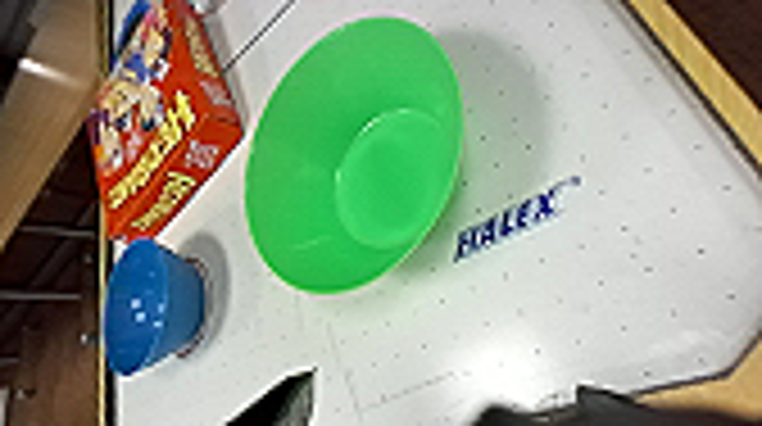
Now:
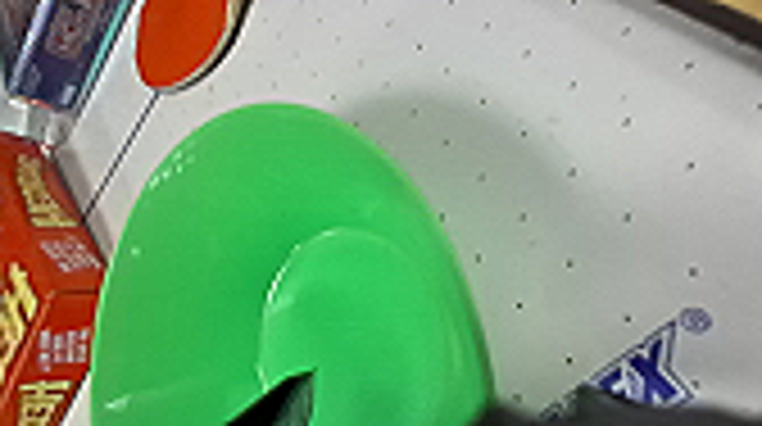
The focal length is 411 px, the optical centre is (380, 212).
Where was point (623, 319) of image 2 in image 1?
[544, 177]
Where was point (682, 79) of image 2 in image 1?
[620, 58]
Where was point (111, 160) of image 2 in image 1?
[251, 35]
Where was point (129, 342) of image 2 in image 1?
[272, 140]
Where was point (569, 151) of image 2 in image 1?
[551, 86]
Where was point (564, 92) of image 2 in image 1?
[562, 51]
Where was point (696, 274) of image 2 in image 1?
[584, 158]
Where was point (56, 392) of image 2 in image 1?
[186, 184]
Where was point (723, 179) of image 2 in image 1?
[616, 114]
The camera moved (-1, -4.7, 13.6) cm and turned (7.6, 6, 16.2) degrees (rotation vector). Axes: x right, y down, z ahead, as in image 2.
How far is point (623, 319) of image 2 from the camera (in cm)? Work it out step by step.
In image 1: (544, 177)
Lens distortion: small
Corrected for the turn = (544, 177) rotated by (-7.6, -6, -16.2) degrees = (487, 195)
Parallax in x = 487 - 623 = -136 px
Pixels from centre = 487 - 380 = 107 px
Depth = (focal length * move right - pixels from centre * move ahead) / parallax = (411 * (-1) - 107 * 13.6) / (-136) = (-411 - 1455.2) / (-136) = -1866.2 / (-136) = 13.7 cm
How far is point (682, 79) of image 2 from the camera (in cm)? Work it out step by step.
In image 1: (620, 58)
Lens distortion: small
Corrected for the turn = (620, 58) rotated by (-7.6, -6, -16.2) degrees = (517, 74)
Parallax in x = 517 - 682 = -165 px
Pixels from centre = 517 - 380 = 137 px
Depth = (focal length * move right - pixels from centre * move ahead) / parallax = (411 * (-1) - 137 * 13.6) / (-165) = (-411 - 1863.2) / (-165) = -2274.2 / (-165) = 13.8 cm
